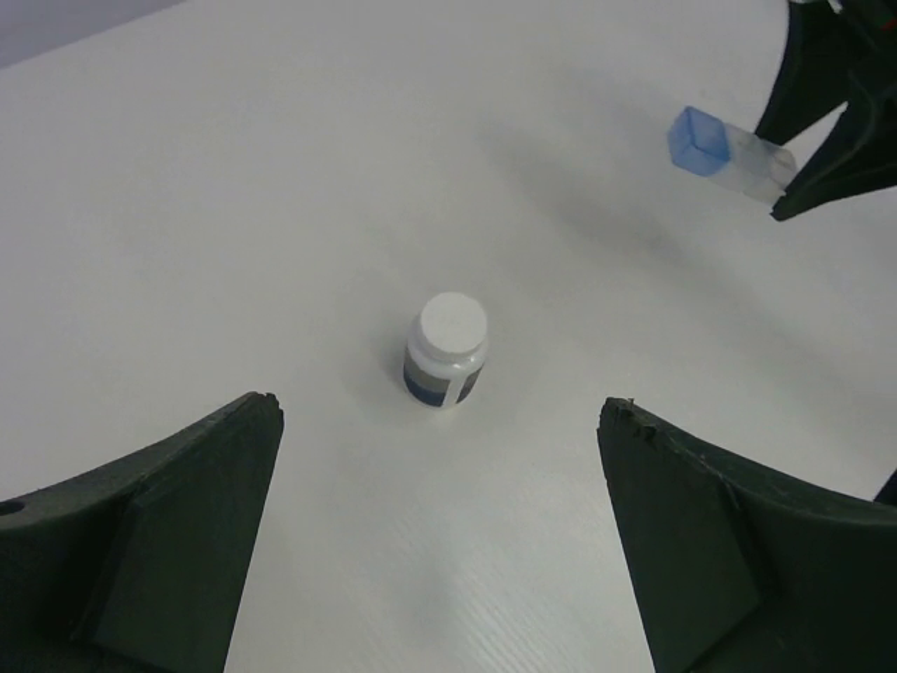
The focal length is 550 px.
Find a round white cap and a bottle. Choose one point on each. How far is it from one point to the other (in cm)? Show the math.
Round white cap: at (453, 318), depth: about 31.0 cm
Bottle: at (708, 147), depth: about 32.4 cm
Difference in the image plane: about 18.3 cm
Depth difference = 32.4 - 31.0 = 1.4 cm
Total distance = sqrt(difference in the image plane^2 + depth difference^2) = sqrt(18.3^2 + 1.4^2) = 18.4 cm
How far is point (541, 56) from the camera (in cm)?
53.6
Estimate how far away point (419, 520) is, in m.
0.34
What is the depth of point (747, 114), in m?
0.54
